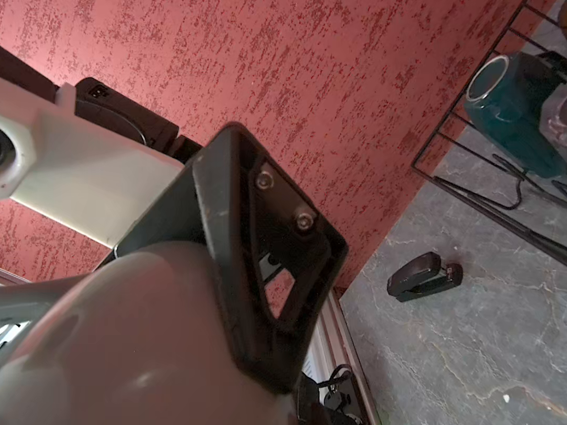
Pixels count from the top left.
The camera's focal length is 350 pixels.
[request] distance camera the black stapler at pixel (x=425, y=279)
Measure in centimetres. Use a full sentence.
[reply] The distance between the lens and the black stapler at pixel (x=425, y=279) is 46.2 cm.
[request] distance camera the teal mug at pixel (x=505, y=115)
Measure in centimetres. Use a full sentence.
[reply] The distance between the lens and the teal mug at pixel (x=505, y=115) is 33.2 cm.
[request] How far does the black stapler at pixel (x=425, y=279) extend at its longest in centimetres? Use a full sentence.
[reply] The overall length of the black stapler at pixel (x=425, y=279) works out to 10.3 cm.
